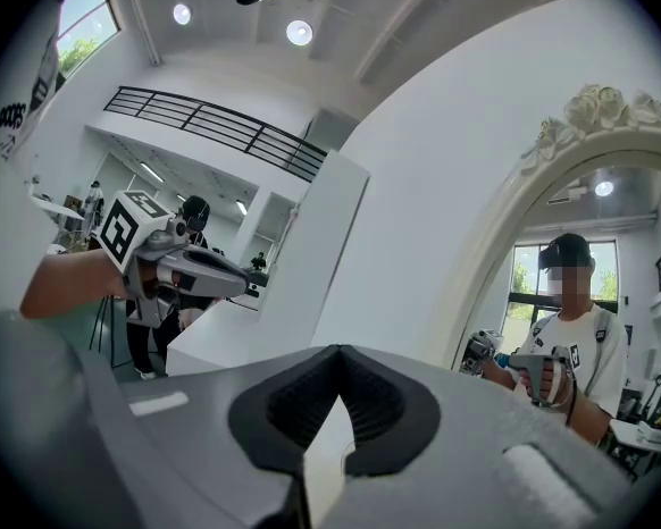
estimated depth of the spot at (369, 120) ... 1.522 m
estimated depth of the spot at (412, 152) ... 0.511 m
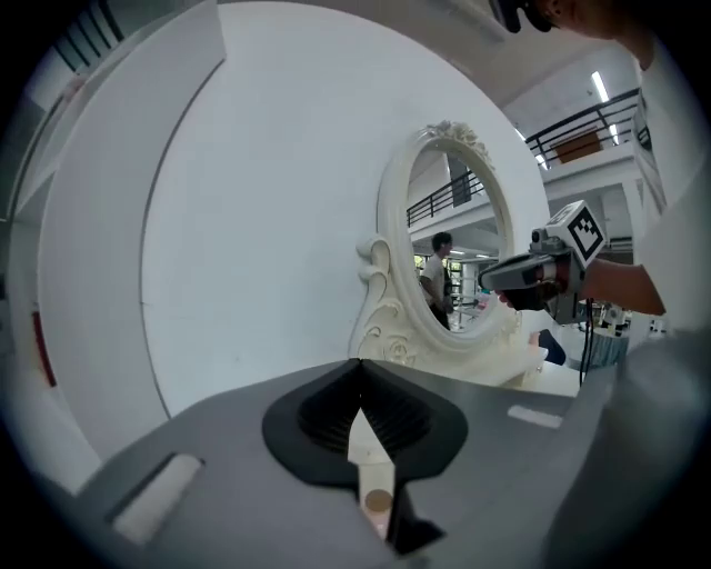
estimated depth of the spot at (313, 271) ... 0.328 m
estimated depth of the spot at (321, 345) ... 0.337 m
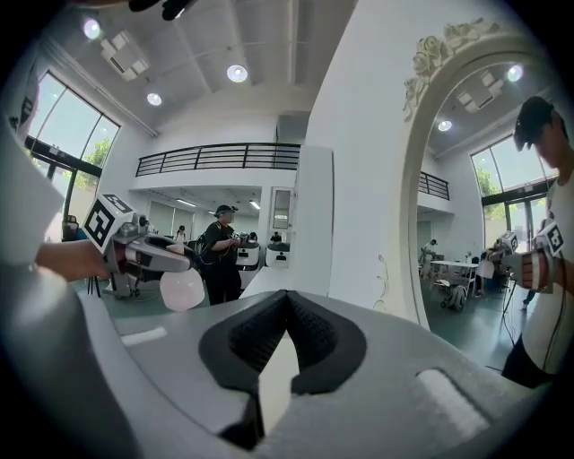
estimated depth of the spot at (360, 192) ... 0.516 m
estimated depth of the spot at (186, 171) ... 3.161 m
